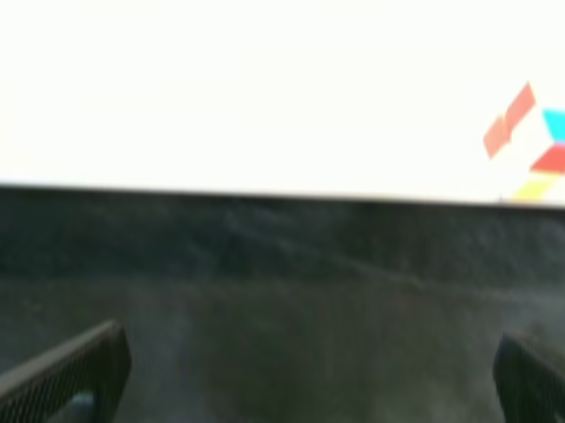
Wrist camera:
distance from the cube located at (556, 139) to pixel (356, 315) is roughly 16.5 centimetres
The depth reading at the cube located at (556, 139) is 17.8 centimetres.
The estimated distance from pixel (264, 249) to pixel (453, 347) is 15.3 centimetres.
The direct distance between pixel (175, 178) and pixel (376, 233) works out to 16.4 centimetres.
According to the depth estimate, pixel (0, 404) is 6.5 centimetres from the camera.
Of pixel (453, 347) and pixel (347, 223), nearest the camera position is pixel (453, 347).
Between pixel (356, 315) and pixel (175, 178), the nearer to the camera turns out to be pixel (175, 178).
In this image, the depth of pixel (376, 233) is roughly 30.4 centimetres.
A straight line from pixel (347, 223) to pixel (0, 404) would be 26.2 centimetres long.
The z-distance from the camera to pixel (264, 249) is 29.2 centimetres.
